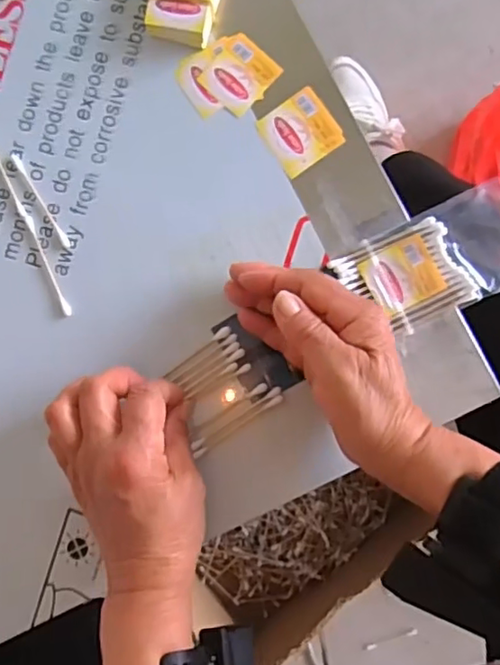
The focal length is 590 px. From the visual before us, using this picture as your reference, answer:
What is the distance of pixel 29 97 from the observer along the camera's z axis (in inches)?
15.77

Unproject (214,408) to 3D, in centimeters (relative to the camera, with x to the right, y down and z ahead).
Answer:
(-2.3, 5.0, 38.9)

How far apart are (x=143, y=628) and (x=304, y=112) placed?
325 millimetres

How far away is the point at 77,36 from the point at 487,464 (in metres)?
0.372

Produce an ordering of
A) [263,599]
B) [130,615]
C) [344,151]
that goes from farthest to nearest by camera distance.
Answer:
[263,599]
[344,151]
[130,615]

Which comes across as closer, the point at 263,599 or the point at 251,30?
the point at 251,30

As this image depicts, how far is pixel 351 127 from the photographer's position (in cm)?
39.1

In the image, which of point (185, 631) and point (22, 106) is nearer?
point (185, 631)

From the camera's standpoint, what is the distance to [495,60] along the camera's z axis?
2.722 feet

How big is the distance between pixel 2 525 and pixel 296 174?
0.309 meters

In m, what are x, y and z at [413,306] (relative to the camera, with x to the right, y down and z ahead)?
(0.104, -0.017, 0.380)

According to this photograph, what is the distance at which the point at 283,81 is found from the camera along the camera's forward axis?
15.46 inches

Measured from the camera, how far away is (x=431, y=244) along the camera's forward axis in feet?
1.244

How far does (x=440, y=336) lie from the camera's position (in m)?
0.384

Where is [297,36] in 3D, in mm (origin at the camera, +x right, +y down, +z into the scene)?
(32, -197, 393)

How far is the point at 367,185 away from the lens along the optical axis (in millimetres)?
388

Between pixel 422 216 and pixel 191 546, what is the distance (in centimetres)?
24.7

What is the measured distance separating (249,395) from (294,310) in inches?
3.26

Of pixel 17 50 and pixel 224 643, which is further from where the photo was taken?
pixel 17 50

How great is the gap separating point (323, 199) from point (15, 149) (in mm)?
212

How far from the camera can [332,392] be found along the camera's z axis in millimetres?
313

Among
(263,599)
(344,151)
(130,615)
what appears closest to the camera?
(130,615)

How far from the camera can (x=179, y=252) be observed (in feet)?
1.318
